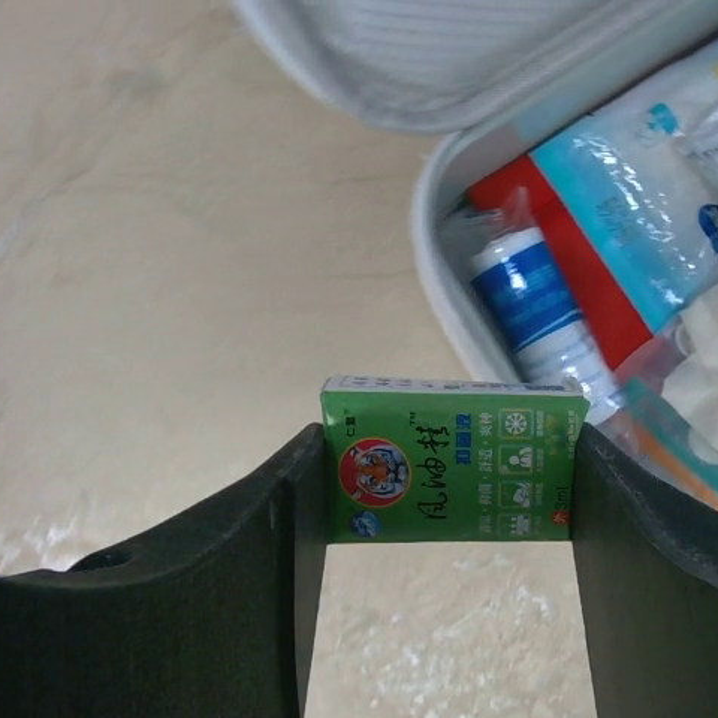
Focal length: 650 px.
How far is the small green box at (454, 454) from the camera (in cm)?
14.0
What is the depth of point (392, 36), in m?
0.174
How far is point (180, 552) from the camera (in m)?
0.077
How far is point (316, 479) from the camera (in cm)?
12.3
